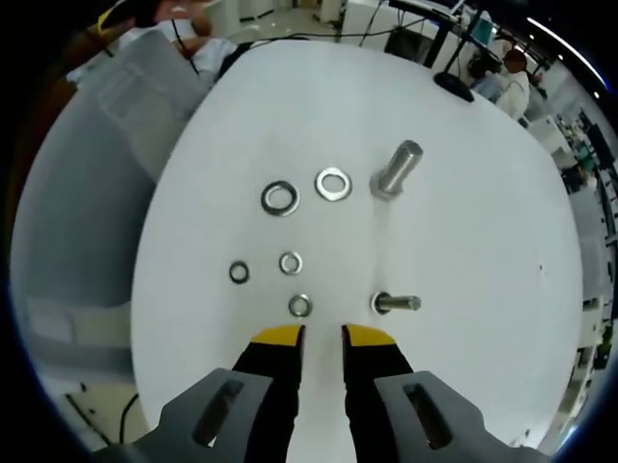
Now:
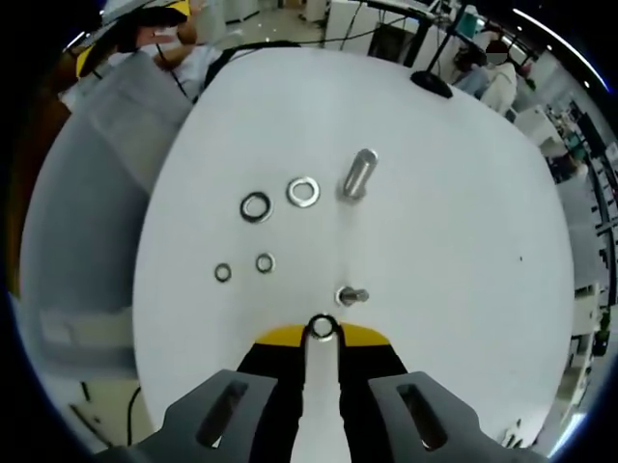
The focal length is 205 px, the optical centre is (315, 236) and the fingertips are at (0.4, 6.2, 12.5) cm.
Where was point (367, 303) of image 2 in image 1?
[416, 312]
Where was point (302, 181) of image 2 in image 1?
[332, 173]
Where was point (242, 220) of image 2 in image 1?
[263, 212]
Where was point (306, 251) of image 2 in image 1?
[337, 250]
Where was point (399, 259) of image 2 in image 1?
[436, 264]
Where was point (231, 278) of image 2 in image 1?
[249, 279]
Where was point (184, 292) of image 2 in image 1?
[193, 292]
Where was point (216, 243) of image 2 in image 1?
[231, 237]
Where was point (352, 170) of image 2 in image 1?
[393, 162]
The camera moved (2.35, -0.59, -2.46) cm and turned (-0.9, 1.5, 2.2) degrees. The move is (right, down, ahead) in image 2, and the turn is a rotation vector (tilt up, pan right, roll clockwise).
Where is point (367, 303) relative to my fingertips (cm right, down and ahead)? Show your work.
In image 1: (416, 312)
Lens distortion: too large to triangulate
Depth by eye ~ 18.8 cm
Right of the camera ~ 5.1 cm
Down from the camera ~ 6.5 cm
Offset = (right, down, depth) - fingertips = (5.1, 6.5, 18.8) - (0.4, 6.2, 12.5) = (4.7, 0.3, 6.3) cm
Between the fingers? no
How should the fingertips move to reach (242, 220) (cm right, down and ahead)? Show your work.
In image 1: (263, 212)
Lens distortion: too large to triangulate
Depth by eye ~ 20.0 cm
Right of the camera ~ -7.4 cm
Down from the camera ~ -1.6 cm
Offset = (right, down, depth) - fingertips = (-7.4, -1.6, 20.0) - (0.4, 6.2, 12.5) = (-7.8, -7.8, 7.5) cm
Between the fingers? no
